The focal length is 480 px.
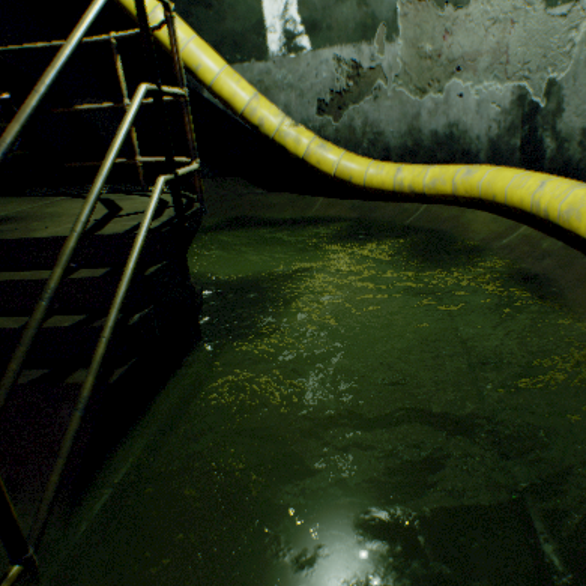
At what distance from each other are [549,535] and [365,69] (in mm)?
6067

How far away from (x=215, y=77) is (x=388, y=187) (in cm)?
256

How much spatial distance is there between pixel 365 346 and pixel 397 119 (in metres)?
4.06

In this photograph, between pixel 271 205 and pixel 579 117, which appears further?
pixel 271 205

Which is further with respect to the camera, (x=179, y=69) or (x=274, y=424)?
(x=179, y=69)

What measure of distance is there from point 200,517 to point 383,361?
5.03 ft

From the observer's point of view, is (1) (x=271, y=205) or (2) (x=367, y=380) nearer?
(2) (x=367, y=380)

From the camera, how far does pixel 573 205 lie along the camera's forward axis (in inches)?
138

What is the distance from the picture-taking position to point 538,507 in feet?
5.50

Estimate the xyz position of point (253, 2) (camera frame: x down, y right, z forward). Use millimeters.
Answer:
(-3887, -497, 6653)

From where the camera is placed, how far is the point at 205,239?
21.5 ft

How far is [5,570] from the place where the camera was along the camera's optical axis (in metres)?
1.75

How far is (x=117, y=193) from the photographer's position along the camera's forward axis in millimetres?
4542

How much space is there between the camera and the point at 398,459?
2.20 meters

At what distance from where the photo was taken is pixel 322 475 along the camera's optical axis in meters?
2.17

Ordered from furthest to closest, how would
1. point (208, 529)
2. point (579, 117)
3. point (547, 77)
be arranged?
point (547, 77) → point (579, 117) → point (208, 529)

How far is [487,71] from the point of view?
5080 millimetres

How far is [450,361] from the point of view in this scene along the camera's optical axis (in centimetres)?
300

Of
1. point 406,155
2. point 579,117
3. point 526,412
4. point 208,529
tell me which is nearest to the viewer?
point 208,529

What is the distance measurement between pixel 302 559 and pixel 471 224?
13.8ft

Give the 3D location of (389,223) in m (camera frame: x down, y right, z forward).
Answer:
(-0.87, 1.23, 5.92)

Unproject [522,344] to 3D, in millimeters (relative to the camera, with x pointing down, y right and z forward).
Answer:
(317, 1406, 2804)

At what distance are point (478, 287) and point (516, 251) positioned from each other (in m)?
0.73
